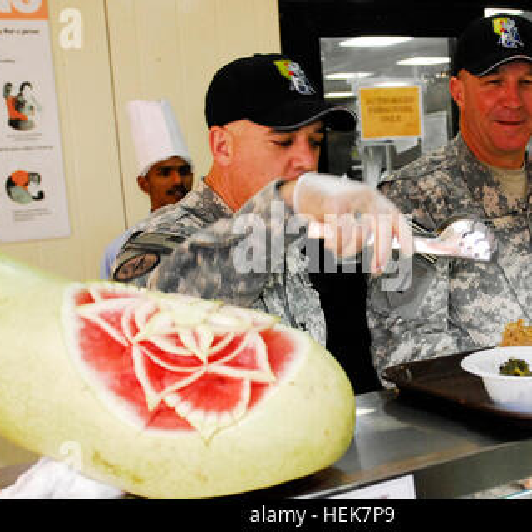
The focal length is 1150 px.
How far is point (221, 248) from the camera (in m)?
1.42
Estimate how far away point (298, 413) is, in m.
1.19
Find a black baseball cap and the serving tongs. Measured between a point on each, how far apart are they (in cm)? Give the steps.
Black baseball cap: pixel (270, 95), depth ≈ 164.1 cm
Serving tongs: pixel (446, 241), depth ≈ 157.6 cm
Offset across the image ≈ 32.4 cm
Depth offset = 164.1 − 157.6 = 6.5 cm
Straight-line distance = √(offset across the image² + depth offset²) = √(32.4² + 6.5²) = 33.0 cm
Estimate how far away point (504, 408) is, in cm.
136.0
